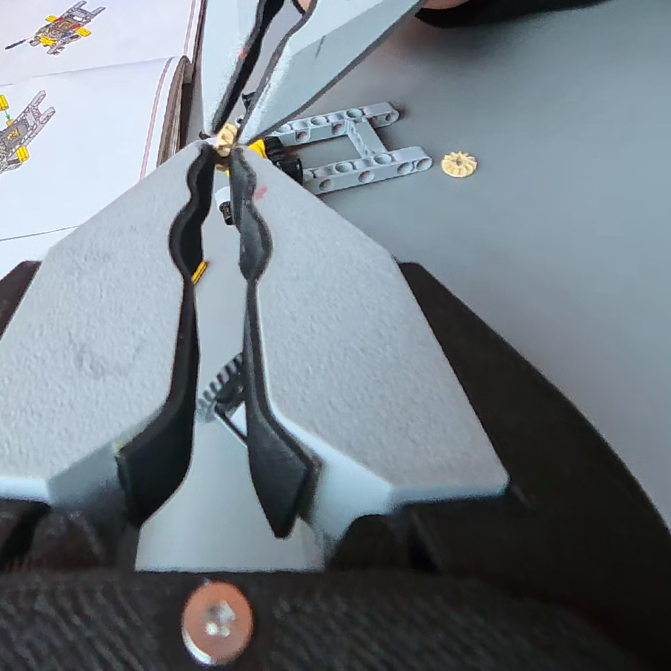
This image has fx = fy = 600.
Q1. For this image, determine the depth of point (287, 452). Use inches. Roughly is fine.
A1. ~3 in

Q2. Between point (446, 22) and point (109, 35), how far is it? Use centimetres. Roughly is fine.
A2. ~19 cm

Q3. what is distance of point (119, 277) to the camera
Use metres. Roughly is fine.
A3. ~0.09 m

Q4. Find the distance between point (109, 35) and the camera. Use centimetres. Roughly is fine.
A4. ~31 cm

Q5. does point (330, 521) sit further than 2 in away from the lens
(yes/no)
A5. yes

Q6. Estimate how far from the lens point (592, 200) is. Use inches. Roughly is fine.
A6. ~9 in

